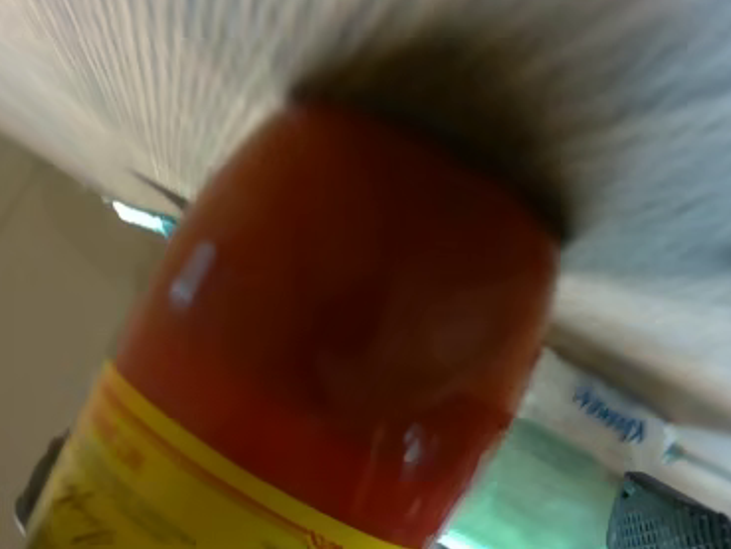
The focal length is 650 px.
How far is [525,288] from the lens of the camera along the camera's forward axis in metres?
0.08

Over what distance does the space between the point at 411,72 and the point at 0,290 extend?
100.1 centimetres

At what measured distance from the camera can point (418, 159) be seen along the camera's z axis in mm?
79

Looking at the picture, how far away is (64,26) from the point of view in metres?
0.13

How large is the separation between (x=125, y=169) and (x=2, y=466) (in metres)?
0.81

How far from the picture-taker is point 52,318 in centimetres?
93.7

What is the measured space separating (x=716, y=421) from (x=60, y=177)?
3.075 feet

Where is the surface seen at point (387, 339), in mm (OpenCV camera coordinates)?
(2, 7, 72)

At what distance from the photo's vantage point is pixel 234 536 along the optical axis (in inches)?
2.79

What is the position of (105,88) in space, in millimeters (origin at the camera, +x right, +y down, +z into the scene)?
(-72, -51, 170)

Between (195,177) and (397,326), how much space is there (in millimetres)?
181

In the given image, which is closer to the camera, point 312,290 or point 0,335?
point 312,290

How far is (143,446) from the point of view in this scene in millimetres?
74

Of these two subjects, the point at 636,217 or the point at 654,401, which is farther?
the point at 654,401

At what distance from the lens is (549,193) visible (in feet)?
0.28

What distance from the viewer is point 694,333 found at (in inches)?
4.34

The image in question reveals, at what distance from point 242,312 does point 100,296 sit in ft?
3.16

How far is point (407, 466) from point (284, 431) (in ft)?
0.05

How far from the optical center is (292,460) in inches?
2.79

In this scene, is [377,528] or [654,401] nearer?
[377,528]

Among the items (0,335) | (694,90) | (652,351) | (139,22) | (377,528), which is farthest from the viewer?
(0,335)

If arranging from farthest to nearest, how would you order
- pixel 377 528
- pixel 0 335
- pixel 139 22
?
pixel 0 335 > pixel 139 22 > pixel 377 528

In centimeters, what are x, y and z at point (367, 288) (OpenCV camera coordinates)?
(0.0, 0.2, 7.2)
